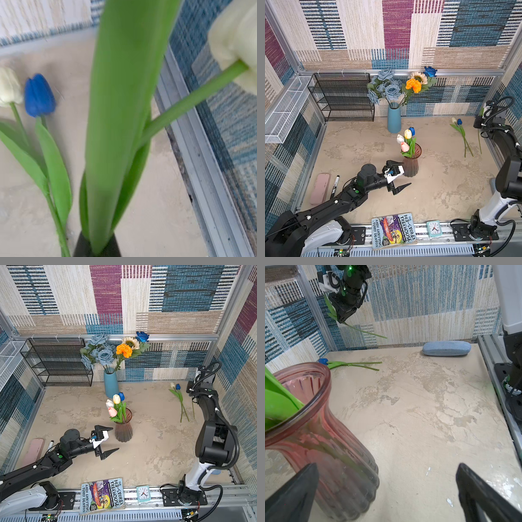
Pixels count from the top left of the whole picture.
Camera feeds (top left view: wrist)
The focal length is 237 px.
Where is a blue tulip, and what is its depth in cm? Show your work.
Position in the image: (38, 95)
Edge pixels: (30, 78), (44, 116)
Span in the image = √((44 − 30)² + (116 − 78)²) = 40 px
True span ≈ 4.2 cm
Depth = focal length × true span / span in the image = 237 × 4.2 / 40 = 24.9 cm
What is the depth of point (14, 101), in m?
0.27
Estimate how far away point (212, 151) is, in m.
0.31
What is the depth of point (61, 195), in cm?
24.2
